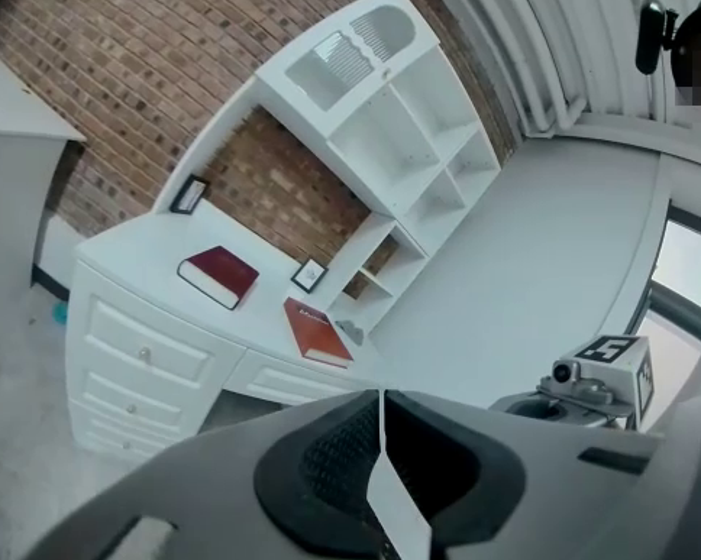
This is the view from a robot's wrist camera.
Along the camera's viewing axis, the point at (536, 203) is 1.03 m out.
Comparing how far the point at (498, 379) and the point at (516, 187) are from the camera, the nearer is the point at (498, 379).
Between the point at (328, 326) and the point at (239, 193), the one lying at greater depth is the point at (239, 193).
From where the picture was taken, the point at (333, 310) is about 1.08 m away.
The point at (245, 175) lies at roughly 0.87 m from the camera.
